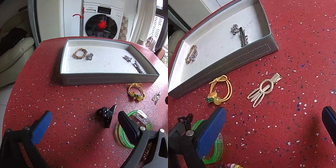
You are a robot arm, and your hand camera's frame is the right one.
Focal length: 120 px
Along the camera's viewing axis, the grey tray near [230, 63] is 18.9 cm out.
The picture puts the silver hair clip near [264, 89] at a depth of 15.9 cm.
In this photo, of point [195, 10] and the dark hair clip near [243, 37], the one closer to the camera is the dark hair clip near [243, 37].
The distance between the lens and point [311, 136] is 11.1 cm.
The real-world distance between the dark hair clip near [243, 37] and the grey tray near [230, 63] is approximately 6.3 cm.
